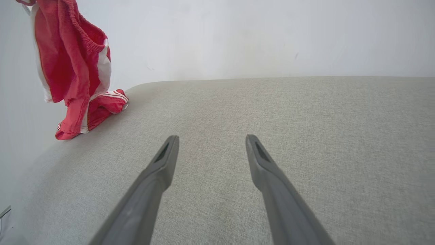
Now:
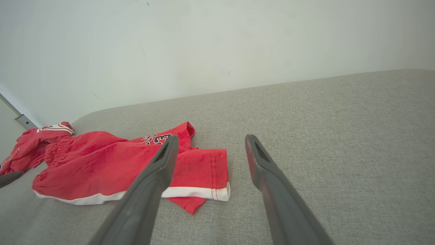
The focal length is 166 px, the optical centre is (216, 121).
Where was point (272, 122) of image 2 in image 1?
[371, 124]
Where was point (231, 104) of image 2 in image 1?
[307, 94]
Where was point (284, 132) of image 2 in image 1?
[391, 140]
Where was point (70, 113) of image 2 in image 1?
[122, 82]
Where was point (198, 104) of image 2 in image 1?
[262, 88]
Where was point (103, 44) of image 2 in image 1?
[162, 13]
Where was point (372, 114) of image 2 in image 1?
out of view
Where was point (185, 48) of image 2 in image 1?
[249, 23]
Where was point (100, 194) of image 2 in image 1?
hidden
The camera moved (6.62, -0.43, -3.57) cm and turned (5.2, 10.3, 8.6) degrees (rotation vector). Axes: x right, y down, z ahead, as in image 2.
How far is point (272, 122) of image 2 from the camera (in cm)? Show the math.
In image 1: (371, 124)
Lens distortion: too large to triangulate
Estimated depth ≈ 27.2 cm
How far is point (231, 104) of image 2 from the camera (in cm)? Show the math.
In image 1: (307, 94)
Lens distortion: small
Corrected for the turn = (307, 94) rotated by (-5.2, -10.3, -8.6) degrees = (267, 101)
Shift in x = 267 - 231 = 36 px
Pixels from centre = 267 - 216 = 51 px
Depth = (focal length * move right - pixels from centre * move ahead) / shift = (166 * 6.62 - 51 * (-3.57)) / 36 = (1098.92 - (-182.07)) / 36 = 1280.99 / 36 = 35.6 cm
